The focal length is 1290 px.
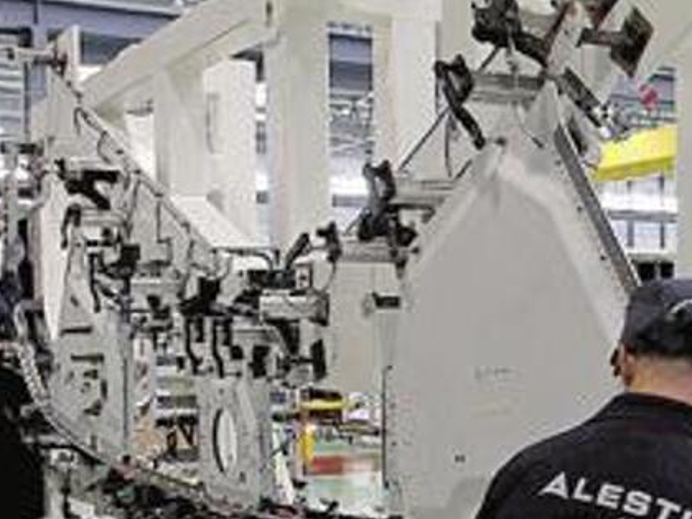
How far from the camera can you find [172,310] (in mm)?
4571

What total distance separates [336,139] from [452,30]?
18.1 metres

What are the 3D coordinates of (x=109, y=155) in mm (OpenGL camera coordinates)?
(-910, 401, -5302)

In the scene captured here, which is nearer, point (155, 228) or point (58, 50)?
point (155, 228)

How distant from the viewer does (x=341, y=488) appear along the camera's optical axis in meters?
11.2

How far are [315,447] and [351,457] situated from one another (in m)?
0.63

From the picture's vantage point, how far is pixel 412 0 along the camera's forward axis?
4311 mm

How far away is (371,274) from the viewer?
3.52 meters

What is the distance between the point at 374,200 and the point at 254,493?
1299mm

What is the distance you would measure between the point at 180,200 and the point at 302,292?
1.23m

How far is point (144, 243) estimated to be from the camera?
4.87 meters

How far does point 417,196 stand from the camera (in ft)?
9.91

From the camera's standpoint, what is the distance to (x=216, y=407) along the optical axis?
4337mm

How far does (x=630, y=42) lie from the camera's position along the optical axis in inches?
92.0

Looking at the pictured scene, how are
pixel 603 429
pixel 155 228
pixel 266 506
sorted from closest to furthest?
pixel 603 429 < pixel 266 506 < pixel 155 228

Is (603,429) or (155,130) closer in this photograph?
(603,429)

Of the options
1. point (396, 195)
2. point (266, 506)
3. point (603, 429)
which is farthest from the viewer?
point (266, 506)

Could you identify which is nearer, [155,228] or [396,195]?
[396,195]

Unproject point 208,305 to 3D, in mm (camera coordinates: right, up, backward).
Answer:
(-434, -153, -4280)

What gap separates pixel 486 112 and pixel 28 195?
3.89 metres

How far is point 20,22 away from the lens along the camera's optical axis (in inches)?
401

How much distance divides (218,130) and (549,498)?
13.2 feet

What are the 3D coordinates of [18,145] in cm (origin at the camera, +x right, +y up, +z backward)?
(-145, 50, -615)
